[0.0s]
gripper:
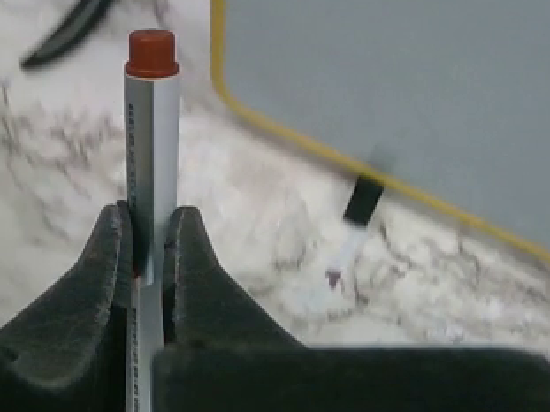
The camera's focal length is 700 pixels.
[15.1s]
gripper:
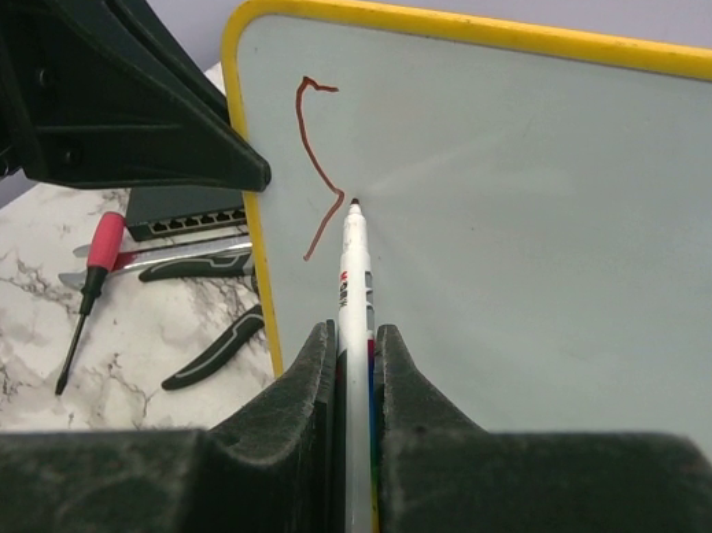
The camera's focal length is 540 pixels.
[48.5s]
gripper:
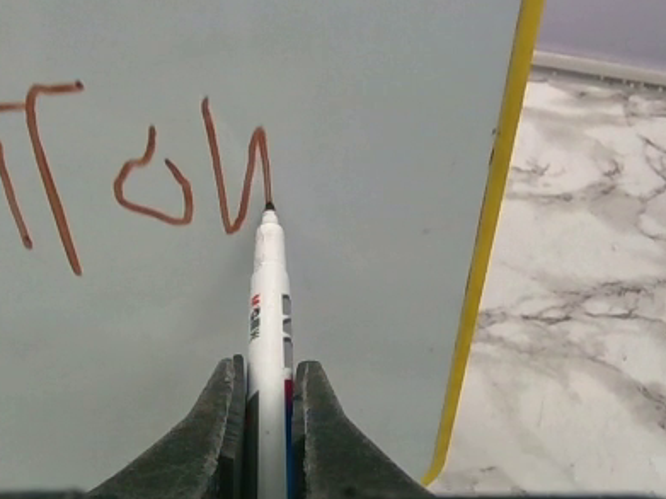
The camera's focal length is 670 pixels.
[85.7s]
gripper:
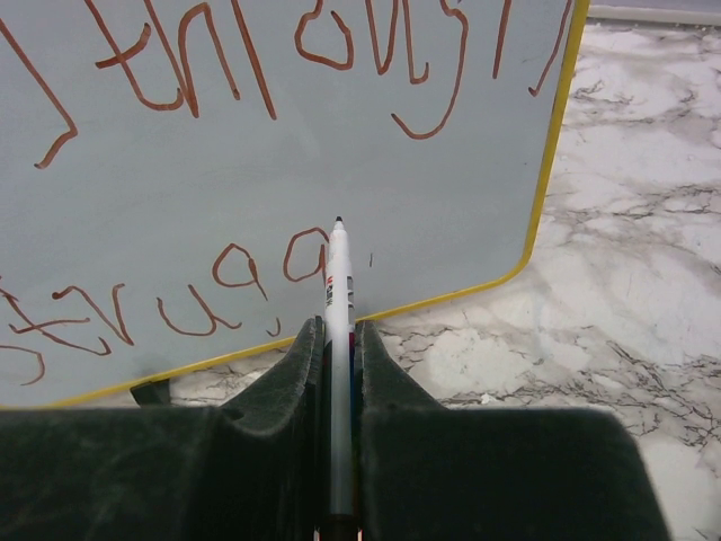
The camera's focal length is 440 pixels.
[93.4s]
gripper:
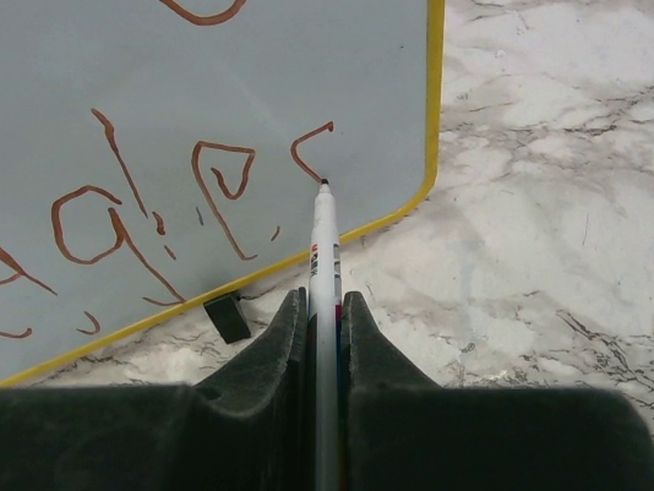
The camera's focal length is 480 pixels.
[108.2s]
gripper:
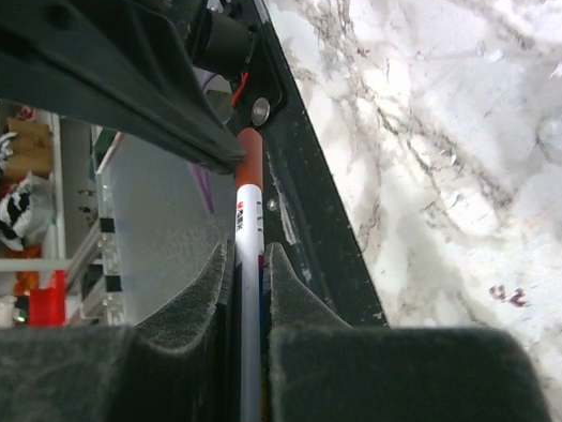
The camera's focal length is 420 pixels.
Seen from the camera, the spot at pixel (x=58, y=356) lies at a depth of 3.3 centimetres.
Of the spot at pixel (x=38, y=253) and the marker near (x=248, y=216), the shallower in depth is the marker near (x=248, y=216).
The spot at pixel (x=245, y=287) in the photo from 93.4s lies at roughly 25.1 centimetres from the camera.
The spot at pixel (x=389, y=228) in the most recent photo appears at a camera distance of 31.8 centimetres.
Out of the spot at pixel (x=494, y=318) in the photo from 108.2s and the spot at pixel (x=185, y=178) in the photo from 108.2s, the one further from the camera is the spot at pixel (x=185, y=178) in the photo from 108.2s.
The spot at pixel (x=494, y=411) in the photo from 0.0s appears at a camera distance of 3.5 centimetres.
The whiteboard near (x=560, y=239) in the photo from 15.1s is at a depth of 18.0 centimetres.
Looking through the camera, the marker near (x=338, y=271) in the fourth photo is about 16.2 centimetres away.
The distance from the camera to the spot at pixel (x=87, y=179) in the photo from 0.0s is 37.2 centimetres.
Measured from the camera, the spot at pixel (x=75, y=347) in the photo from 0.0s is 7.8 centimetres away.
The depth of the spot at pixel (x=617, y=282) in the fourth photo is 31.3 centimetres.
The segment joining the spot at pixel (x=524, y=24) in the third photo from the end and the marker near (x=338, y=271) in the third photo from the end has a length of 12.1 centimetres.
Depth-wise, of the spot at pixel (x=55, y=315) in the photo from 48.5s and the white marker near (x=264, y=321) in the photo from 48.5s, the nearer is the white marker near (x=264, y=321) in the photo from 48.5s.
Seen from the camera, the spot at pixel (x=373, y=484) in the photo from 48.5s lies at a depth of 8.0 centimetres.
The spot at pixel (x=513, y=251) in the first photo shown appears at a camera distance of 36.1 centimetres.
